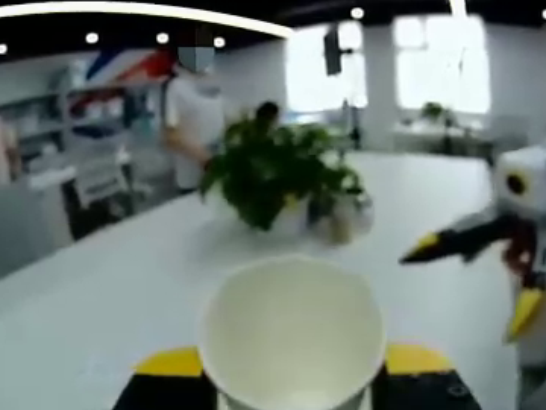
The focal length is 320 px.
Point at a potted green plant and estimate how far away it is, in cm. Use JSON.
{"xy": [275, 172], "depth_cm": 68.5}
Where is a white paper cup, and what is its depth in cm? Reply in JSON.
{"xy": [293, 348], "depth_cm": 12.6}
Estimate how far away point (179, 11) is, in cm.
357.8
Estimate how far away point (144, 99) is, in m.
4.667
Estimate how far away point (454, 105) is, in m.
4.649
